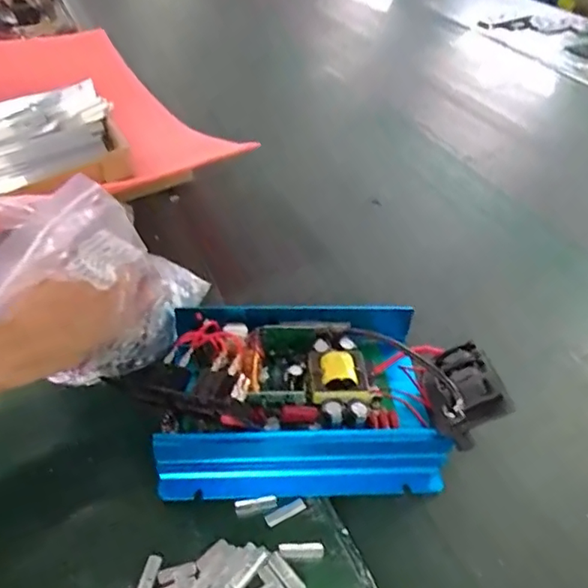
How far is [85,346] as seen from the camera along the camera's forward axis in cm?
41.9

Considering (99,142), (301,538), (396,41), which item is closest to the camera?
(301,538)

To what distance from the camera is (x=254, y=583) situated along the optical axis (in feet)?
1.203

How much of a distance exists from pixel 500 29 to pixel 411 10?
0.481 meters

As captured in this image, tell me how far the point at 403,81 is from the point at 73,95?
1.380m

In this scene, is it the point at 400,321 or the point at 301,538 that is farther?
the point at 400,321

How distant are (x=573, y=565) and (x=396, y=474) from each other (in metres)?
0.981

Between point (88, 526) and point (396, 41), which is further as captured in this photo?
point (396, 41)

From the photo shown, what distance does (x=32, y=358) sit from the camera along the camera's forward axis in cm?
40.0

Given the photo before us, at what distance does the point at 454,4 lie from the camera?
151.4cm

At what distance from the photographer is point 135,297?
0.452 metres

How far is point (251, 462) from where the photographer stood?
40.6cm

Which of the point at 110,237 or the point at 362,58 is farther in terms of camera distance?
the point at 362,58

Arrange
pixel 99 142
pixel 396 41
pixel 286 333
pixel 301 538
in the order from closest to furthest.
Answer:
pixel 301 538
pixel 286 333
pixel 99 142
pixel 396 41

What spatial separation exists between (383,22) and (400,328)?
4.707ft

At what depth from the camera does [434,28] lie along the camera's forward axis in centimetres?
161.7

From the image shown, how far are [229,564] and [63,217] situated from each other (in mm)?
262

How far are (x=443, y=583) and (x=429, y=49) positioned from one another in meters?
1.590

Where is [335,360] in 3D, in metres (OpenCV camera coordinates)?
(0.035, 0.056, 0.458)

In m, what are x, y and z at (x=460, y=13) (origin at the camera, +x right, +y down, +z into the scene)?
(0.467, -0.784, 1.534)

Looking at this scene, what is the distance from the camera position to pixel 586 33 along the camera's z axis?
1.132m

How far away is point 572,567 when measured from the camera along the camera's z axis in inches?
45.19

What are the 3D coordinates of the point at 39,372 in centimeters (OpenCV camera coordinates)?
(-19.0, 5.8, 40.8)
